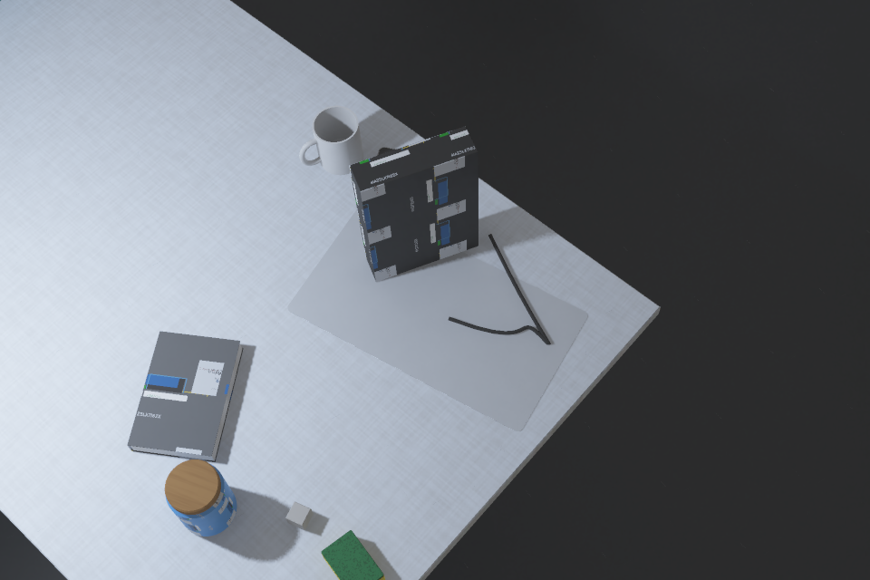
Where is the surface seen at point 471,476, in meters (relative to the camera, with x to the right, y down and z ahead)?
(0.057, 0.292, 1.780)

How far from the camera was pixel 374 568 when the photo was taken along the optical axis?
168.6 cm

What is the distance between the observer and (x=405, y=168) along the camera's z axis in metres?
1.707

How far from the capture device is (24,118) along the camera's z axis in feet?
7.004

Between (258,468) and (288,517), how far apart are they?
0.109 metres

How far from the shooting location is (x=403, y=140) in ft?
6.824

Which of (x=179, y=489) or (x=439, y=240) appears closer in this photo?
(x=179, y=489)

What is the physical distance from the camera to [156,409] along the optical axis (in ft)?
5.972

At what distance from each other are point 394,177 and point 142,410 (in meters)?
0.558

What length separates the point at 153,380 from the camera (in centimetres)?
184.4

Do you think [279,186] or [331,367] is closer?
[331,367]

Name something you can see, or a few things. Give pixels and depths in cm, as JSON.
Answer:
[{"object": "sponge", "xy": [351, 559], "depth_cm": 169.3}, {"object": "cube", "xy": [299, 516], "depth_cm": 173.0}]

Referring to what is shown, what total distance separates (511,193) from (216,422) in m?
1.398

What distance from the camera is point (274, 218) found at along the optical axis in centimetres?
201.2

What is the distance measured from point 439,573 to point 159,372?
3.192ft

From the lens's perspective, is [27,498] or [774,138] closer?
[27,498]

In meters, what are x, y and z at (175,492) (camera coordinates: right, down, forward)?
(-0.379, 0.295, 1.658)

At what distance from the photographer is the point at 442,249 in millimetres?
1934
